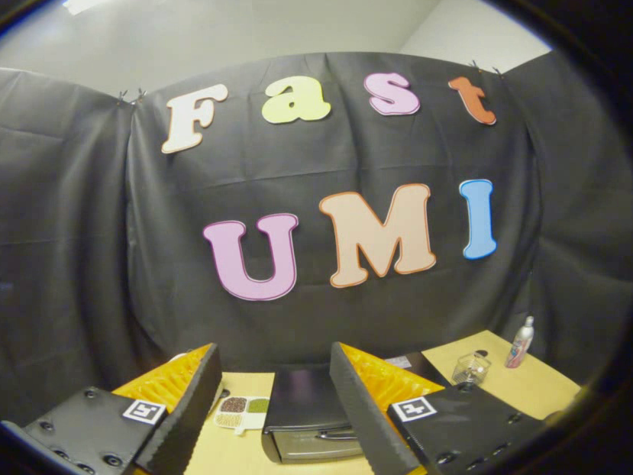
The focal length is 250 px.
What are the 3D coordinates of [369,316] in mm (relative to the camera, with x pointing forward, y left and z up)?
(745, -173, -282)

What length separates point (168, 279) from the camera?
28.72 inches

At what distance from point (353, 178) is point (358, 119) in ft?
0.779

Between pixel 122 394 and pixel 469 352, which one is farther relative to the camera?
pixel 469 352

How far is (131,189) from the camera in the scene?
69.8 centimetres

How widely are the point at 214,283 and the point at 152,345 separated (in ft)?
1.401

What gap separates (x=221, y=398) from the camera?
54.2cm

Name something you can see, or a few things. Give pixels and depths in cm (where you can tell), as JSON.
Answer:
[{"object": "white spray bottle", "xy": [520, 343]}, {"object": "food", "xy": [239, 407], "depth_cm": 50.2}, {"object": "dark toaster oven", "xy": [307, 413], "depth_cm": 32.6}, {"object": "clear glass jar", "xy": [471, 369]}]

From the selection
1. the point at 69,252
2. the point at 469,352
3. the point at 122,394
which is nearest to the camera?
the point at 122,394

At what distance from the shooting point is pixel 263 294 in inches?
29.07

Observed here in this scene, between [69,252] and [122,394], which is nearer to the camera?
[122,394]

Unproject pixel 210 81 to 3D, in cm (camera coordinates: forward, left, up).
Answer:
(71.7, 37.5, 70.2)

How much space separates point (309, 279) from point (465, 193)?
620 millimetres

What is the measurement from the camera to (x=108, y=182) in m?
0.630

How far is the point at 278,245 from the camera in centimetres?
73.3

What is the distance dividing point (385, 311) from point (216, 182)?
716 millimetres

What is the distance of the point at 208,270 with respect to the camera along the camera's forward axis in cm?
73.4

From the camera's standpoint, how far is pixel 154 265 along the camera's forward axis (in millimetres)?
724
